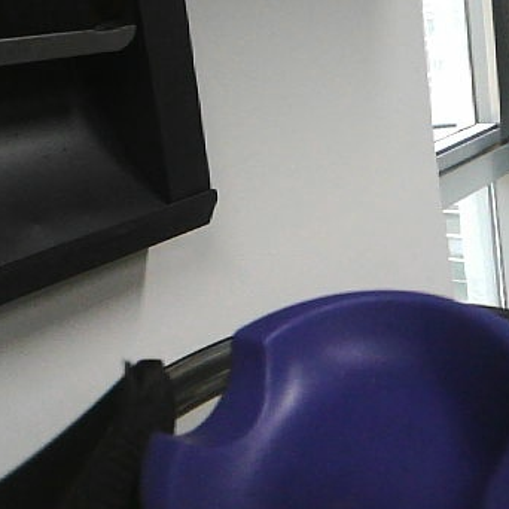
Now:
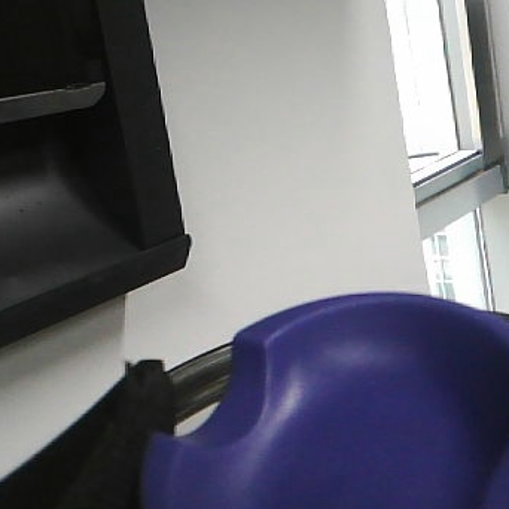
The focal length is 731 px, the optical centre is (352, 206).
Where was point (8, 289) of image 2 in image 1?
[32, 236]
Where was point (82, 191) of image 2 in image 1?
[108, 139]
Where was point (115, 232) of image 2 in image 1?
[141, 184]
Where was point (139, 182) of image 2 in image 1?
[167, 132]
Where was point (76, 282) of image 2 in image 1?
[101, 232]
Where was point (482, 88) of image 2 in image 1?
[503, 60]
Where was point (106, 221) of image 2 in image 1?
[132, 171]
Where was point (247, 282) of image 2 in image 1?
[269, 243]
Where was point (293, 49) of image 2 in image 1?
[324, 5]
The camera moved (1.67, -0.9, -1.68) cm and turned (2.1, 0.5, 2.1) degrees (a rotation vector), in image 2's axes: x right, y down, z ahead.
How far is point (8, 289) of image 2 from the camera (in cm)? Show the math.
Match in image 1: (32, 236)
Lens distortion: small
Corrected for the turn = (32, 236) rotated by (-2.1, -0.5, -2.1) degrees = (25, 275)
Disparity in x = 25 − 8 = 17 px
Pixels from centre = 25 − 352 = -327 px
Depth = (focal length × move right − pixels from centre × move ahead) ÷ disparity = (731 × 1.67 − (-327) × (-1.68)) ÷ 17 = (1220.77 − 549.36) ÷ 17 = 671.41 ÷ 17 = 39.5 cm
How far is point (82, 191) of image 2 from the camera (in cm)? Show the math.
Match in image 1: (108, 139)
Lens distortion: small
Corrected for the turn = (108, 139) rotated by (-2.1, -0.5, -2.1) degrees = (100, 175)
Disparity in x = 100 − 82 = 18 px
Pixels from centre = 100 − 352 = -252 px
Depth = (focal length × move right − pixels from centre × move ahead) ÷ disparity = (731 × 1.67 − (-252) × (-1.68)) ÷ 18 = (1220.77 − 423.36) ÷ 18 = 797.41 ÷ 18 = 44.3 cm
